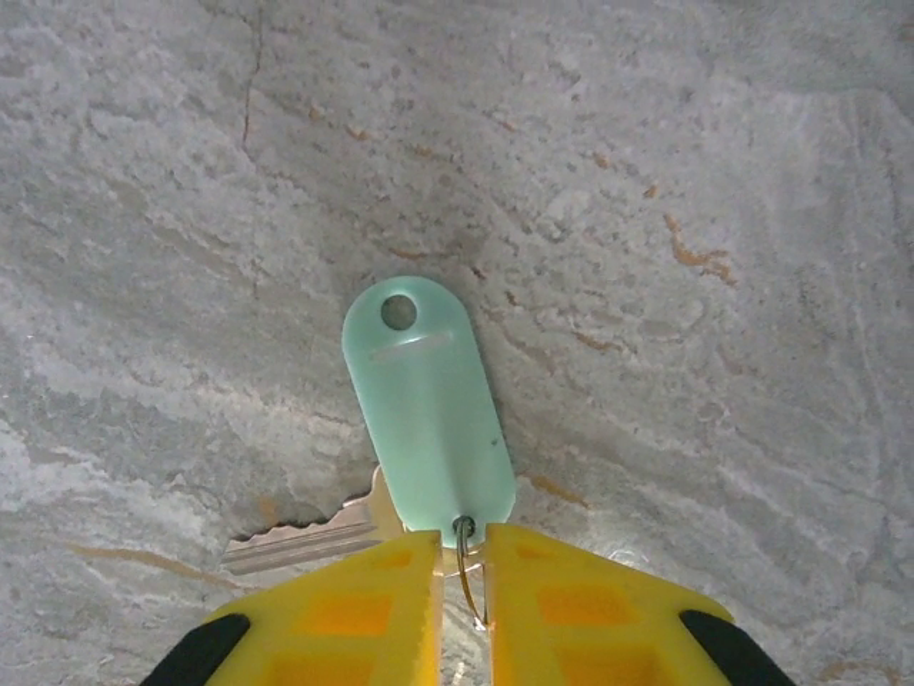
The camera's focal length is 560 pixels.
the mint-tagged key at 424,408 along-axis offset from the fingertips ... 1.4 centimeters
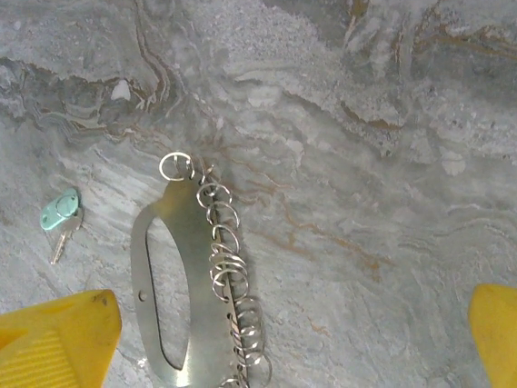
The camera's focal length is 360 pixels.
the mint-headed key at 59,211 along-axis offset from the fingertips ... 18.2 centimeters
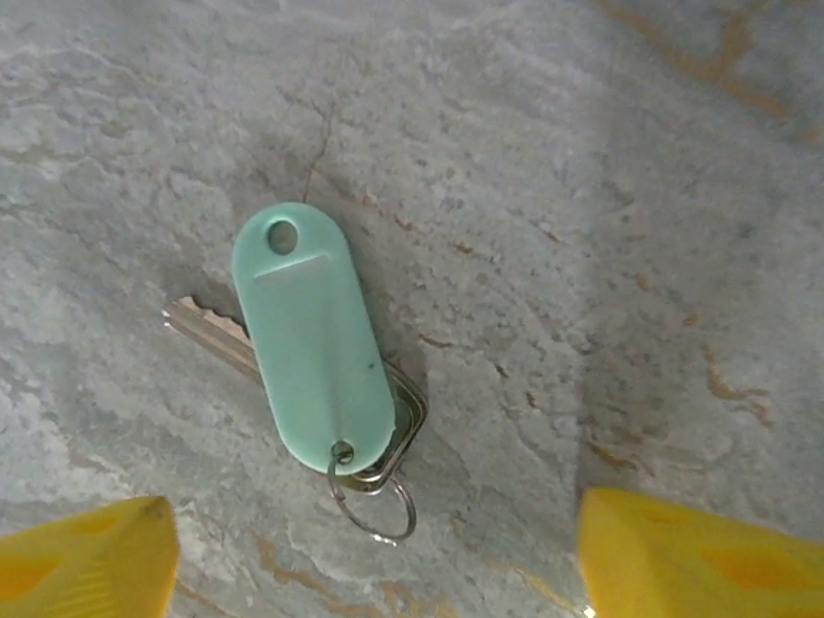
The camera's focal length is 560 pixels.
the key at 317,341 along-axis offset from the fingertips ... 1.6 centimeters
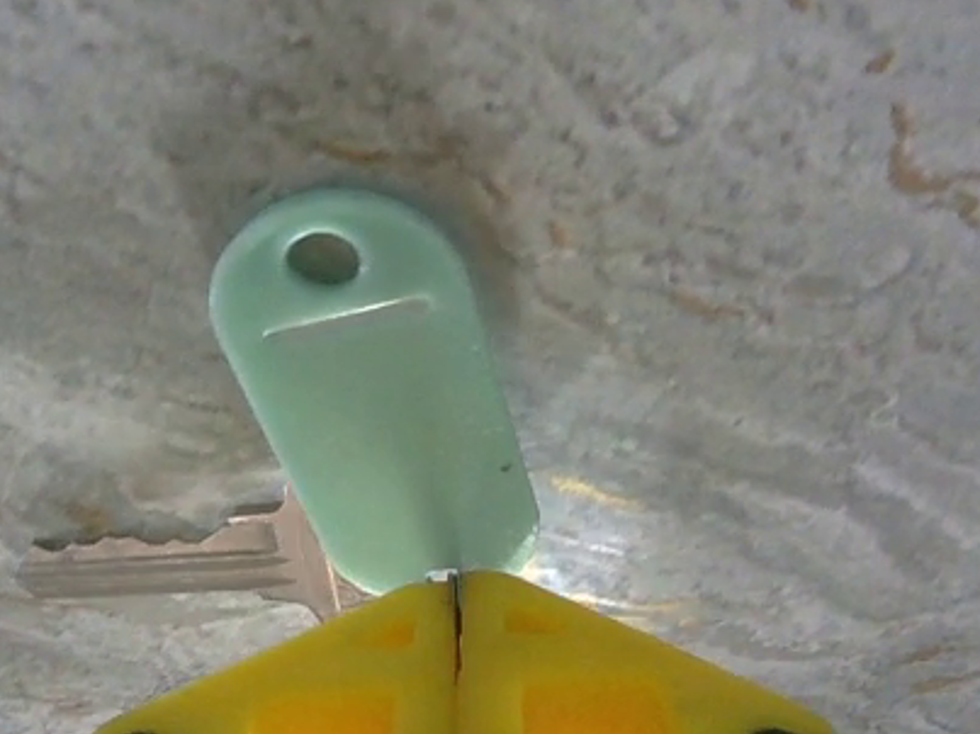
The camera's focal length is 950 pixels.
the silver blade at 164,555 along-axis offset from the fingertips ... 1.4 centimeters
